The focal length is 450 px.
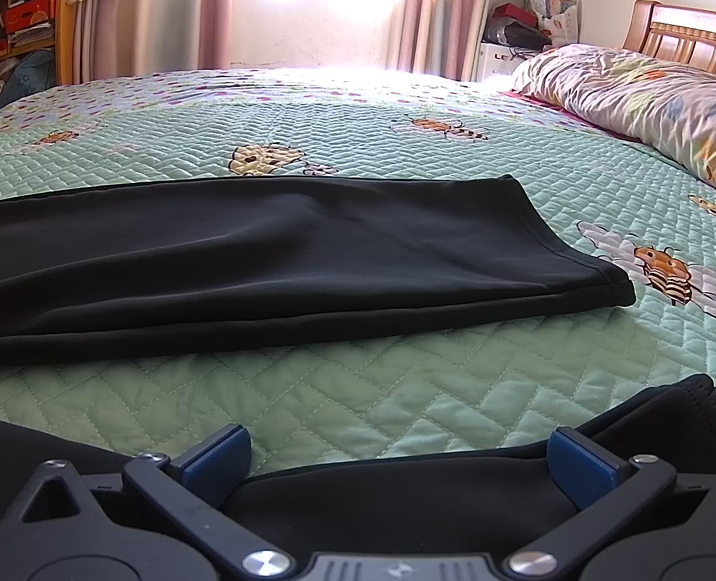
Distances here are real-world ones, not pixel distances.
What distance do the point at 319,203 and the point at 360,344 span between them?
0.471ft

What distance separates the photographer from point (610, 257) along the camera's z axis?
28.8cm

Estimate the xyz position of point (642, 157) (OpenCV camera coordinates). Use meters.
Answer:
(0.505, -0.253, 0.679)

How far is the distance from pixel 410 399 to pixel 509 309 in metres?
0.075

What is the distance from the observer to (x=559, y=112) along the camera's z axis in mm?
1064

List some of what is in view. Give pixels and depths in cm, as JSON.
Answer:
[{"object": "green quilted bedspread", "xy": [401, 389], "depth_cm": 16.3}, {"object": "mint-green quilt", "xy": [462, 389], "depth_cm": 16.4}]

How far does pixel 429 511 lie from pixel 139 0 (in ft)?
7.726

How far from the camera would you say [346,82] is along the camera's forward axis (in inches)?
40.98

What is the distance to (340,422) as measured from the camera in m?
0.148

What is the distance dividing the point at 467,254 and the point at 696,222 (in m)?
0.325

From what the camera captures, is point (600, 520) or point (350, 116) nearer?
point (600, 520)

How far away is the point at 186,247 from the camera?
0.225 m

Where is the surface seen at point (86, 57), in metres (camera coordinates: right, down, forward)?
(-1.329, -1.137, 1.691)

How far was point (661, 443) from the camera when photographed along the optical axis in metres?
0.107

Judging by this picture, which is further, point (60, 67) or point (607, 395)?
point (60, 67)

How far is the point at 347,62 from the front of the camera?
83.55 inches

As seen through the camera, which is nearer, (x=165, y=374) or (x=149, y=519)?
(x=149, y=519)

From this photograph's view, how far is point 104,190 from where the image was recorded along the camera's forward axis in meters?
0.305
